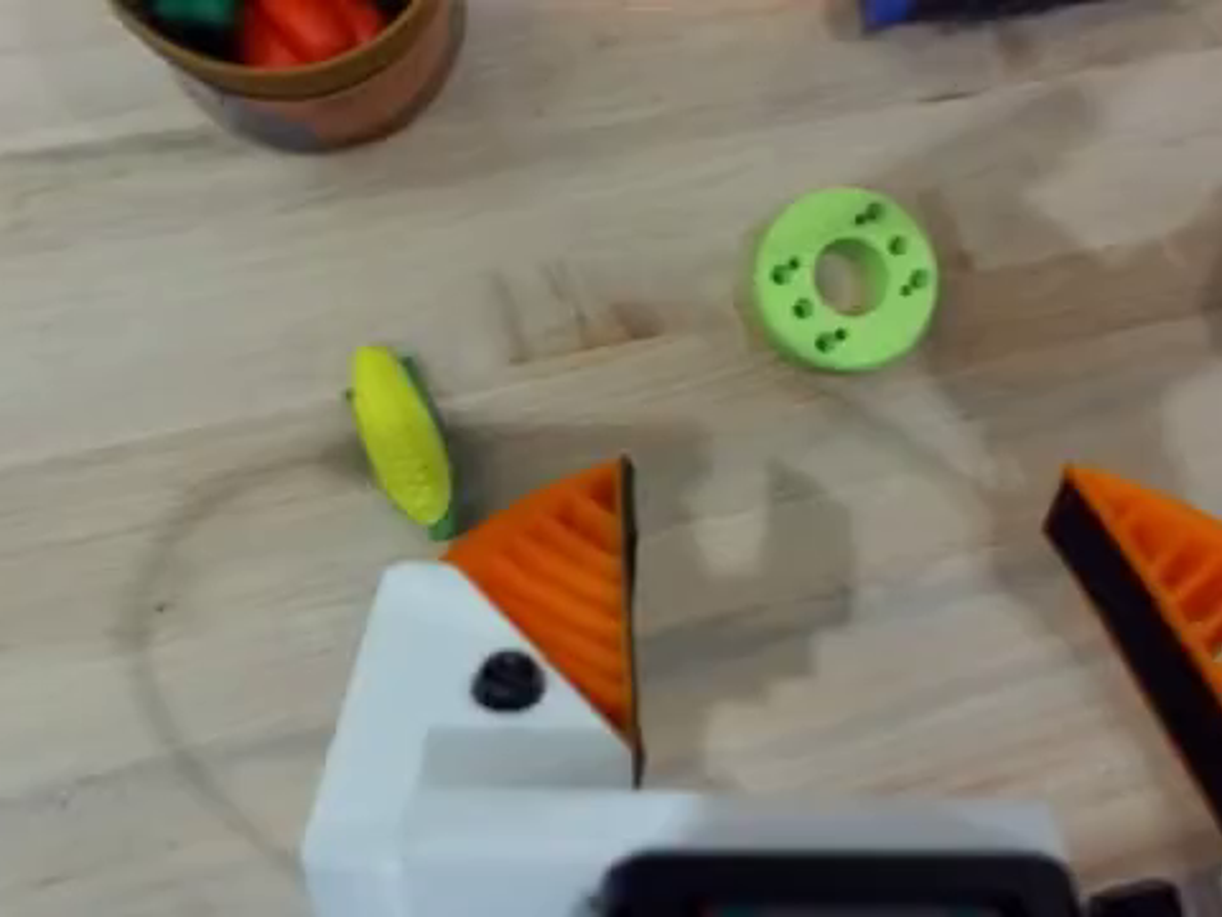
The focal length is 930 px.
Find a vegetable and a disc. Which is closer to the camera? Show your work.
Vegetable: pixel (400, 439), depth ≈ 40.0 cm
Disc: pixel (841, 276), depth ≈ 45.9 cm
Depths: 40.0 < 45.9
Closer: vegetable
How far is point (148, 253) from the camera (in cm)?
42.1
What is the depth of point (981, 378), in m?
0.470
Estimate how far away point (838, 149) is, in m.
0.468
